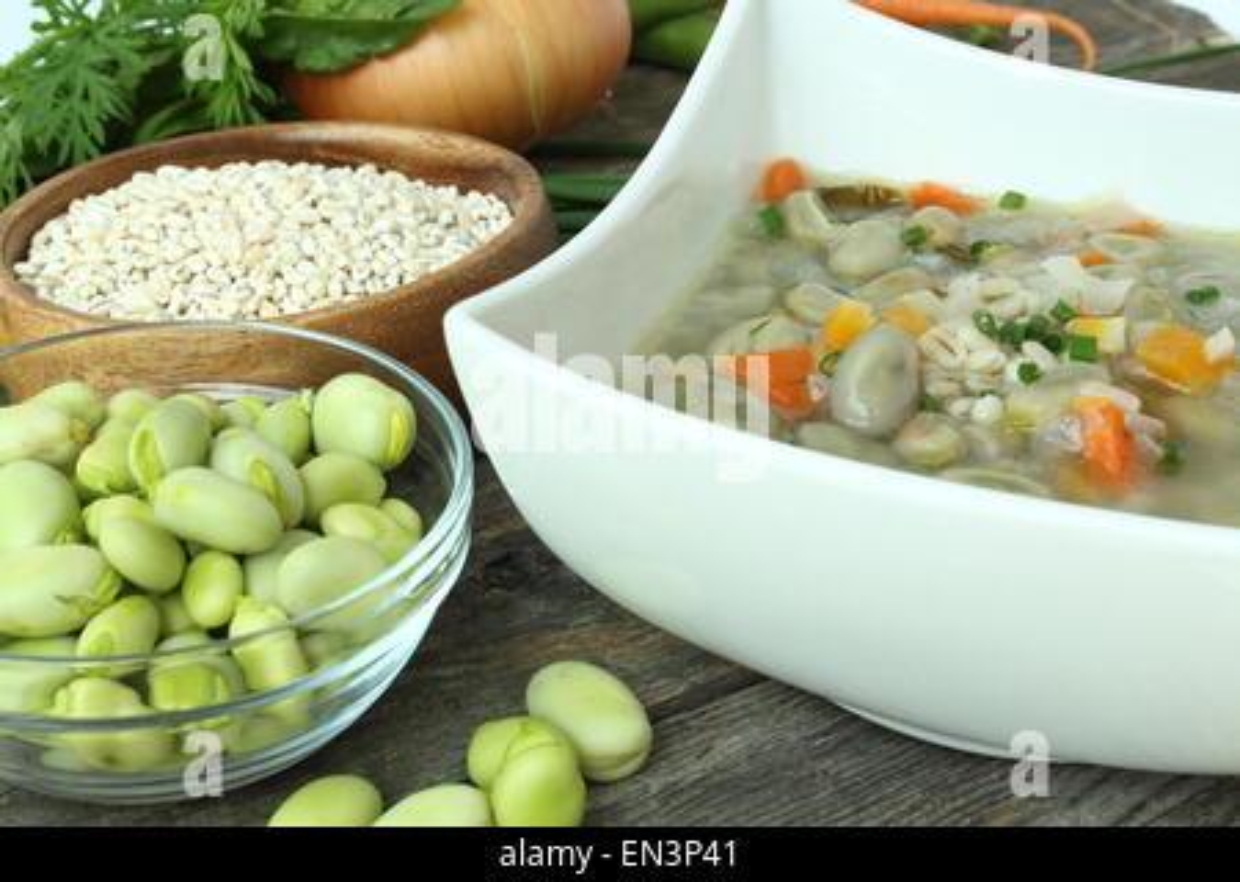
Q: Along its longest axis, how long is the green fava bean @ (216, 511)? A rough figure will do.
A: 2cm
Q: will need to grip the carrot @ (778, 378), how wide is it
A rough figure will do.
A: 1cm
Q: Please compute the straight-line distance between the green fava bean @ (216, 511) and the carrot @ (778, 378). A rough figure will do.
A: 11cm
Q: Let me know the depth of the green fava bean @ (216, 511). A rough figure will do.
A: 42cm
